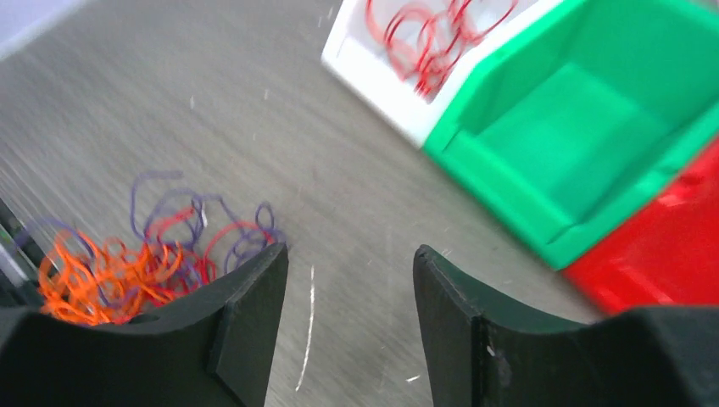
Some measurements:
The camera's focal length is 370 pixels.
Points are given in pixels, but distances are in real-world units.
The spot at pixel <136, 289> and the spot at pixel <117, 77> sit about 23 centimetres from each other.
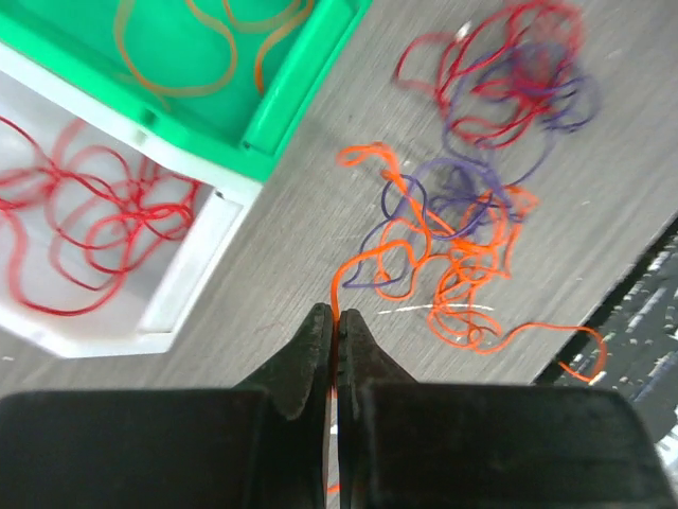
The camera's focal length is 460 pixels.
The spot at pixel <213, 132> and the spot at pixel <272, 60> sit about 6 centimetres from each other.
